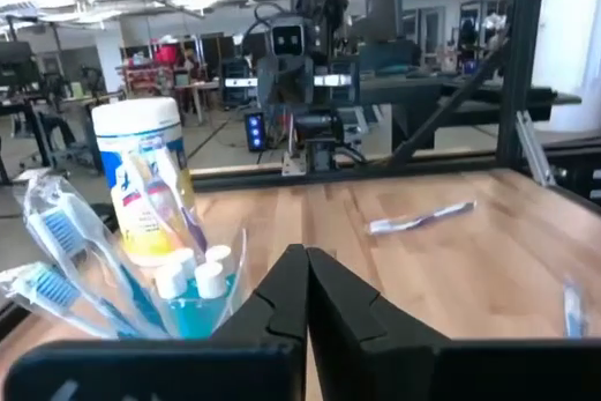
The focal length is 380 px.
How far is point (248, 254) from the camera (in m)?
0.516
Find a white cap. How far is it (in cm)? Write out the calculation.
Pixel: (210, 272)
Edges: (207, 263), (214, 297)
Size in the image = √((214 − 207)² + (297 − 263)²) = 35 px
Real size ≈ 2.8 cm
Depth = focal length × real size / size in the image = 380 × 2.8 / 35 = 30.4 cm
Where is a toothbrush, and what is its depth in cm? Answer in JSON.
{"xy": [84, 220], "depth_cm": 21.9}
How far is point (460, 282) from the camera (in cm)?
40.8
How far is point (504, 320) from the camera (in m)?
0.347
